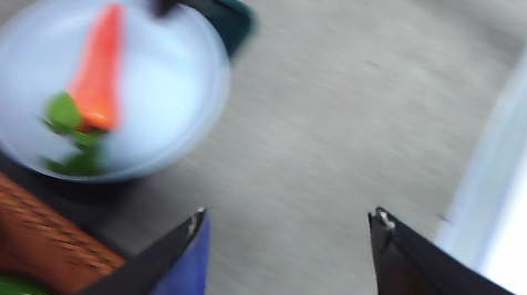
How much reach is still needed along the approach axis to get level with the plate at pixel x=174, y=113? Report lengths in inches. 12.3 inches
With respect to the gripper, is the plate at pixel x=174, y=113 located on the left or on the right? left
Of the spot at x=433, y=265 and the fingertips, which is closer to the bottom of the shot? the spot at x=433, y=265
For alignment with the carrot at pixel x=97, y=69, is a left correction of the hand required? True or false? true
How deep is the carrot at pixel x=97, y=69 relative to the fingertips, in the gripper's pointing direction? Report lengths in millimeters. 296 millimeters
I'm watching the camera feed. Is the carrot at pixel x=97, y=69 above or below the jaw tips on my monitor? above
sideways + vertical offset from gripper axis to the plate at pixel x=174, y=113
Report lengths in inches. left by 4.2 inches, then down by 3.0 inches
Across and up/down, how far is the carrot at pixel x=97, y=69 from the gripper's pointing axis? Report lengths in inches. left by 6.4 inches, then down by 1.3 inches
